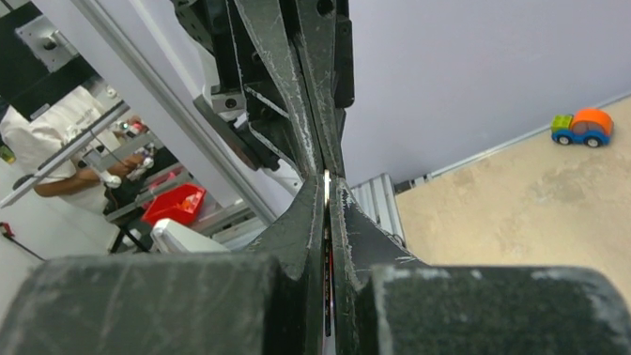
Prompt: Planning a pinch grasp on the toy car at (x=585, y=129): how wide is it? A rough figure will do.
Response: 6 cm

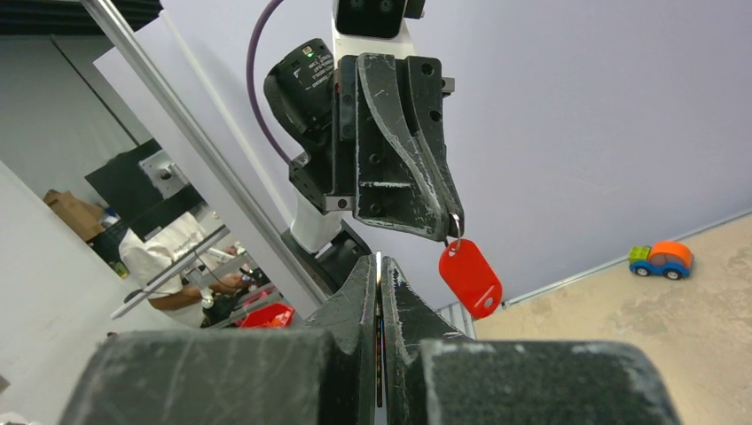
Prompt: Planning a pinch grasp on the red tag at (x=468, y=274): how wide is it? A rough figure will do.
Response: 2 cm

